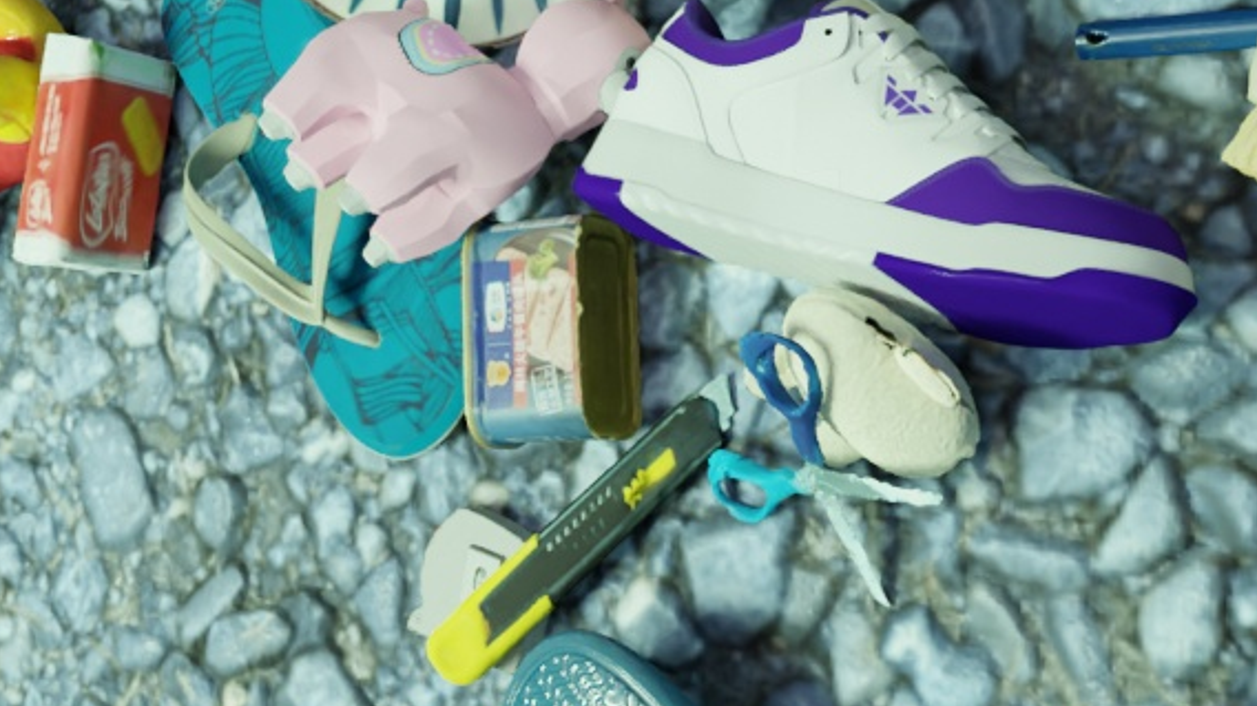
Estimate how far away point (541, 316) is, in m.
0.840
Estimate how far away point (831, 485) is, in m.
0.773
